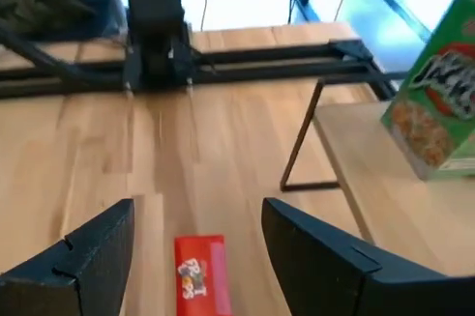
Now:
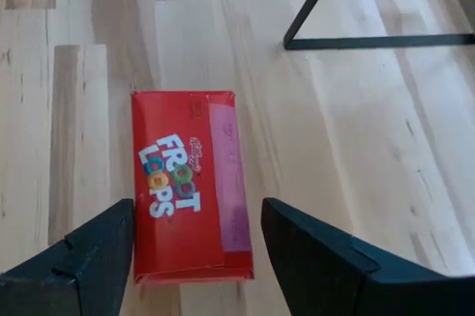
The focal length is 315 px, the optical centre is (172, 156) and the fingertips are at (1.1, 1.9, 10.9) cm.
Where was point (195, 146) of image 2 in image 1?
[204, 264]
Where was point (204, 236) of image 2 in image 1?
[208, 307]
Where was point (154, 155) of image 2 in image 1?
[184, 268]
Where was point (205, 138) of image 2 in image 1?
[208, 261]
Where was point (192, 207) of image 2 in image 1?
[202, 293]
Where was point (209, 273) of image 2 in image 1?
out of view
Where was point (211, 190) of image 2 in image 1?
[211, 286]
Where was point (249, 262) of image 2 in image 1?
out of view
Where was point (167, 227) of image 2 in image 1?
[191, 303]
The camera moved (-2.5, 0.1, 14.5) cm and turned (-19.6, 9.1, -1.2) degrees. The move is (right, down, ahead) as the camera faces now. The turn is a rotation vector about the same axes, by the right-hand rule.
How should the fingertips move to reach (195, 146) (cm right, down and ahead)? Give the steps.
In image 1: (204, 264)
Lens distortion: small
With the camera's turn undone = (204, 264) rotated by (19.6, -9.1, 1.2) degrees = (152, 152)
Parallax in x = 152 - 195 = -43 px
Pixels from centre = 152 - 172 = -20 px
Depth = (focal length * move right - pixels from centre * move ahead) / parallax = (315 * (-2.5) - (-20) * 14.5) / (-43) = (-787.5 - (-290)) / (-43) = -497.5 / (-43) = 11.6 cm
Right of the camera = (x - centre x) * depth / focal length = (195 - 172) * 11.6 / 315 = 0.8 cm
Down from the camera = (y - centre y) * depth / focal length = (146 - 156) * 11.6 / 315 = -0.4 cm
From the fingertips = (right, down, depth) - fingertips = (0.8, -0.4, 11.6) - (1.1, 1.9, 10.9) = (-0.3, -2.3, 0.7) cm
If I closed now, would that point be between the fingertips? no
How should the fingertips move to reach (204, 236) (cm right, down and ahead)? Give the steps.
In image 1: (208, 307)
Lens distortion: small
With the camera's turn undone = (208, 307) rotated by (19.6, -9.1, 1.2) degrees = (155, 189)
Parallax in x = 155 - 204 = -49 px
Pixels from centre = 155 - 172 = -17 px
Depth = (focal length * move right - pixels from centre * move ahead) / parallax = (315 * (-2.5) - (-17) * 14.5) / (-49) = (-787.5 - (-246.5)) / (-49) = -541 / (-49) = 11.0 cm
Right of the camera = (x - centre x) * depth / focal length = (204 - 172) * 11.0 / 315 = 1.1 cm
Down from the camera = (y - centre y) * depth / focal length = (236 - 156) * 11.0 / 315 = 2.8 cm
From the fingertips = (right, down, depth) - fingertips = (1.1, 2.8, 11.0) - (1.1, 1.9, 10.9) = (0.0, 0.9, 0.1) cm
If I closed now, would that point be between the fingertips? yes
